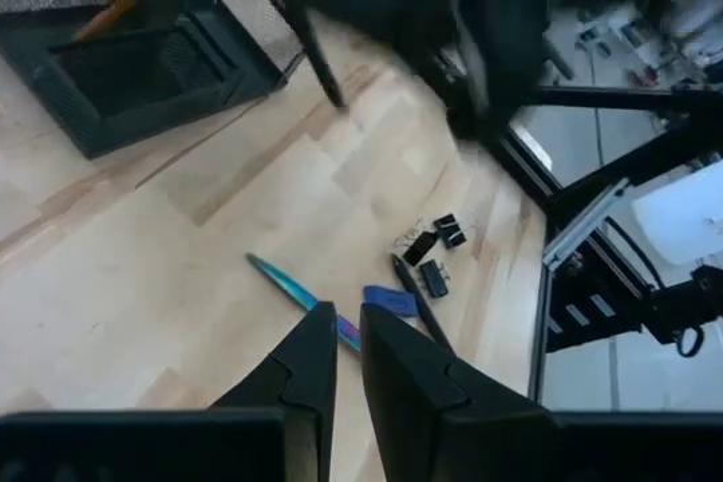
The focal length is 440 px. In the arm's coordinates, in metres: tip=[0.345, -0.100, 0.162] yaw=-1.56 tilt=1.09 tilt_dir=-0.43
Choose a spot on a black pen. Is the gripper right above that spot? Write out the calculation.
Black pen: at (400, 268)
Where the gripper would land: (131, 420)
Error right in the image: about 0.192 m
Error up in the image: about 0.145 m
Image right, in the arm's axes = (cos(yaw), sin(yaw)) = (cos(-1.56), sin(-1.56)) = (0.011, -1.000)
Image up, in the arm's axes = (-sin(yaw), cos(yaw)) = (1.000, 0.011)
Move = error right * image right + error up * image up = 0.192 * (0.011, -1.000) + 0.145 * (1.000, 0.011) = (0.147, -0.190) m
New position = tip + move = (0.345, -0.100) + (0.147, -0.190) = (0.492, -0.290) m
Distance to move = sqrt(0.147^2 + (-0.190)^2) = 0.240 m
Lined up (within 0.02 m)? 0.240 >= 0.02, so no
